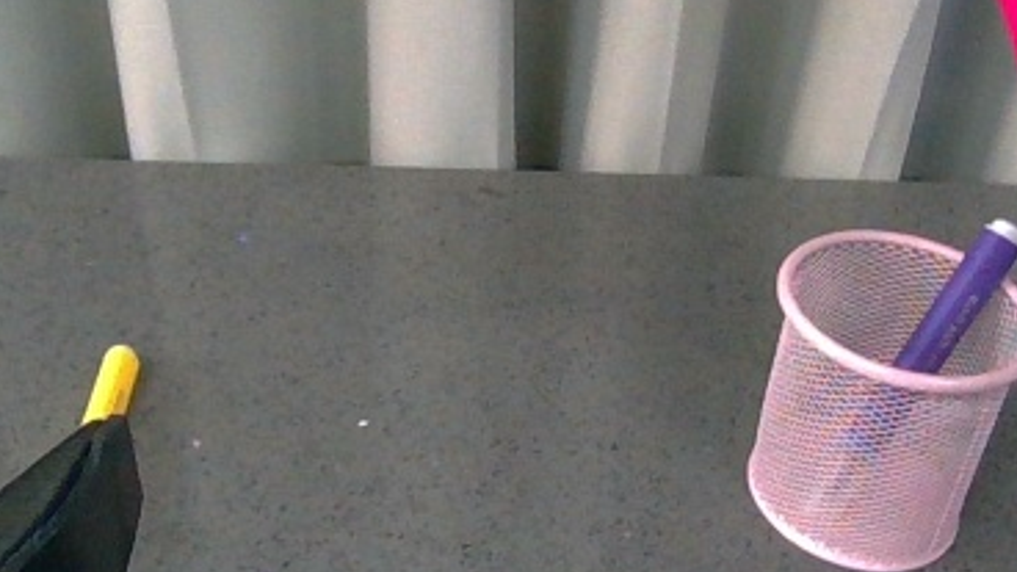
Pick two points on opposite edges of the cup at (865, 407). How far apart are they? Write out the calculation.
Actual size ≈ 12.5 cm
Edges: (801, 545), (942, 245)
Size in pixels = √((942 - 801)² + (545 - 245)²) = 331 px
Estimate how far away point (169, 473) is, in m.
0.441
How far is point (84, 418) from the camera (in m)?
0.465
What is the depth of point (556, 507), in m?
0.431
